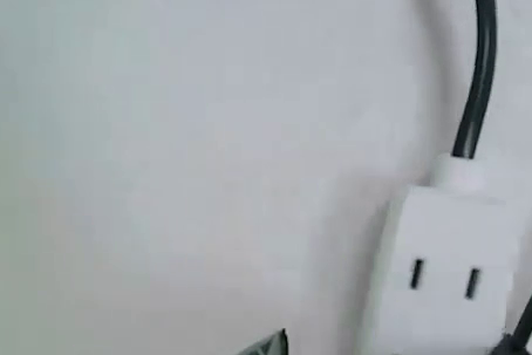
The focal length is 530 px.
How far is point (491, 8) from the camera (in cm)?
12.4
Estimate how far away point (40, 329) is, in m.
0.154
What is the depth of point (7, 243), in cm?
15.2
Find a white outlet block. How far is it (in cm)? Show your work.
Location: (442, 306)
Endpoints: (370, 282), (505, 315)
Size in the image = sqrt((505 - 370)^2 + (315 - 282)^2) = 139 px
Physical size: about 3.3 cm
Distance from the camera = focal length * physical size / size in the image = 530 * 3.3 / 139 = 12.6 cm
